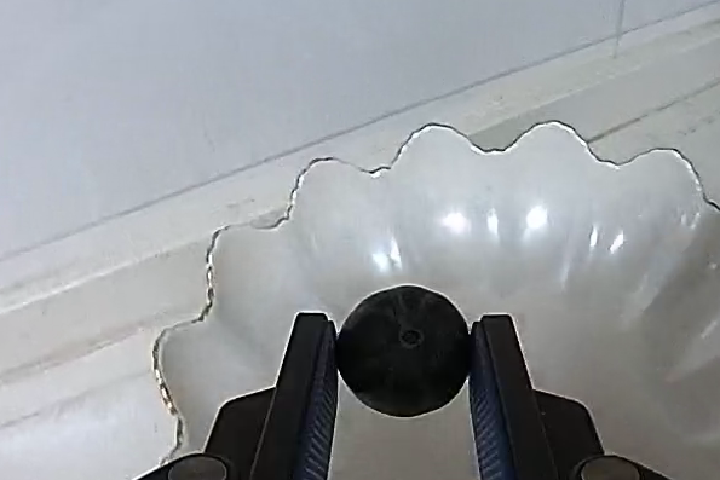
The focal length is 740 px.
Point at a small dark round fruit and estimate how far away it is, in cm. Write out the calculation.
Location: (405, 351)
Edges: (404, 285), (404, 417)
Span in pixels = 417 − 285 = 132 px
Actual span ≈ 2.2 cm
Distance from the camera = focal length × actual span / span in pixels = 740 × 2.2 / 132 = 12.3 cm
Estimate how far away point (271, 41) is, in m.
0.345
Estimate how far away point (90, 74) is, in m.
0.305
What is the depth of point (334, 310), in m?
0.347
